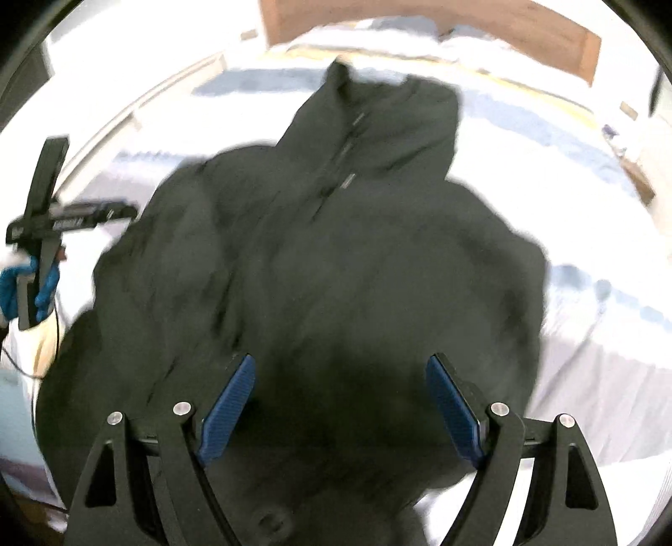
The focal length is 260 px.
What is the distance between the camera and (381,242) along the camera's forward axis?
19.7 centimetres

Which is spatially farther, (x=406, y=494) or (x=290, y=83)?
(x=290, y=83)

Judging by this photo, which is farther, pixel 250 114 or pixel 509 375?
pixel 250 114

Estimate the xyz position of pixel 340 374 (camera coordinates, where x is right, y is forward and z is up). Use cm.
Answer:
(-0.1, 15.9, -5.8)

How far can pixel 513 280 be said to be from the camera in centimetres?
17.9

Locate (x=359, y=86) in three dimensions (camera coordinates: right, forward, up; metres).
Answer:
(0.033, 0.384, 0.377)

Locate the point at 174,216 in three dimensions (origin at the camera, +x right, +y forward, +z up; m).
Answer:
(-0.231, 0.291, 0.093)

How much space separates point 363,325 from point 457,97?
1.280 feet

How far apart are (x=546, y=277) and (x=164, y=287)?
387 mm

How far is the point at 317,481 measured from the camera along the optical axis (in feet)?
0.438

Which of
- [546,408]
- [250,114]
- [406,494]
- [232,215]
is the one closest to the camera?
[406,494]

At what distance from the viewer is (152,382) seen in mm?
178

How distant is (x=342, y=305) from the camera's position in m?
0.174

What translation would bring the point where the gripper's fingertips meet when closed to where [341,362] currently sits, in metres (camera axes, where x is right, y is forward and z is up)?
(-0.002, 0.032, -0.014)

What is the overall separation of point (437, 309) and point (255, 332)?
0.440 feet

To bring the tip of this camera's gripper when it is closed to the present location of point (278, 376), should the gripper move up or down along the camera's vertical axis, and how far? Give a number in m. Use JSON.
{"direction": "down", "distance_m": 0.027}

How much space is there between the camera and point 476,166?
342mm

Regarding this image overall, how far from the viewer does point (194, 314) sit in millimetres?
209

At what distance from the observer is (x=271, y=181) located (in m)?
0.296

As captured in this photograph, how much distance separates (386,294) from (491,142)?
1.415 ft

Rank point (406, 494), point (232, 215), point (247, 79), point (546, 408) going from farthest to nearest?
point (247, 79), point (232, 215), point (546, 408), point (406, 494)

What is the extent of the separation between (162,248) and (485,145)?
0.546 metres

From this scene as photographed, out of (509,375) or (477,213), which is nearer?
(509,375)

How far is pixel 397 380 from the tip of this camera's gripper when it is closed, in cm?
4.3

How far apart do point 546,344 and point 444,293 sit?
16.2cm

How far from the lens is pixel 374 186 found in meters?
0.278

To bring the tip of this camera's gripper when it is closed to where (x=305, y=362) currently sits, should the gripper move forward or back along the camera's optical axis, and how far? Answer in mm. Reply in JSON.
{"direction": "forward", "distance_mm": 39}
